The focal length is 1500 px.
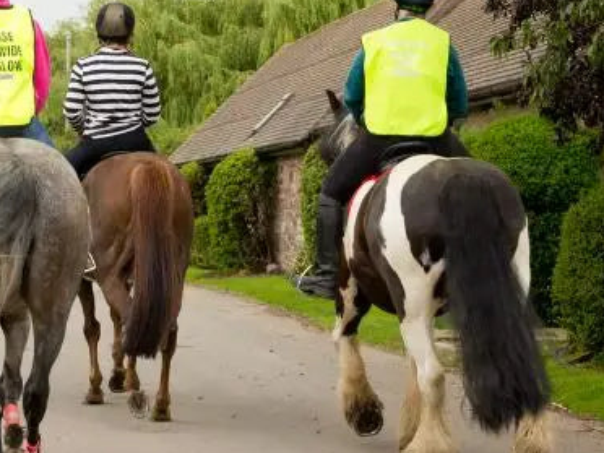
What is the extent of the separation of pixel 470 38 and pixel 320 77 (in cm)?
1093

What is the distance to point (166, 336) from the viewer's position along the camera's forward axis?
10.8 metres

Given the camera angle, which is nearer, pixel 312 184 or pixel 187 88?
pixel 312 184

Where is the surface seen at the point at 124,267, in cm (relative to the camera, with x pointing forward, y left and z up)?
(1079, 128, -29)

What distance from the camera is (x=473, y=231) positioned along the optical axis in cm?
822

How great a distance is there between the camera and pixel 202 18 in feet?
179

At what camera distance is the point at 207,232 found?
3398 centimetres

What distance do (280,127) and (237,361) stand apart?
18.8 metres

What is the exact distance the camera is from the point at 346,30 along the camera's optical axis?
4112 centimetres

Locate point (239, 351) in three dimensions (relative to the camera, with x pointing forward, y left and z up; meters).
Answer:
(15.88, 0.66, -1.31)

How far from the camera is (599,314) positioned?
1381 centimetres

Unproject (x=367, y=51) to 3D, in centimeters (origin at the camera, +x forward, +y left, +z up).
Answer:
(940, -41, 110)

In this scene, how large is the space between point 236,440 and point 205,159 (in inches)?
1106

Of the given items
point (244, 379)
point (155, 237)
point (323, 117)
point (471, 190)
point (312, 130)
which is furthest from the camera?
point (323, 117)

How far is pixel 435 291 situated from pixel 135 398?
129 inches

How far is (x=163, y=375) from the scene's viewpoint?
35.5 feet

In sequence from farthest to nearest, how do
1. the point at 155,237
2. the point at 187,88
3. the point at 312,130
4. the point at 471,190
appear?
the point at 187,88 → the point at 312,130 → the point at 155,237 → the point at 471,190

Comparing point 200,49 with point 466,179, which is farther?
point 200,49

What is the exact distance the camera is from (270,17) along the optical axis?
52.0 m

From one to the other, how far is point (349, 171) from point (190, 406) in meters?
2.91

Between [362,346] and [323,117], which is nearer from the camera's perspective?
[362,346]

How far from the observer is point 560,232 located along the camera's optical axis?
1549 centimetres

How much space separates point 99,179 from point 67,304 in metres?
3.22
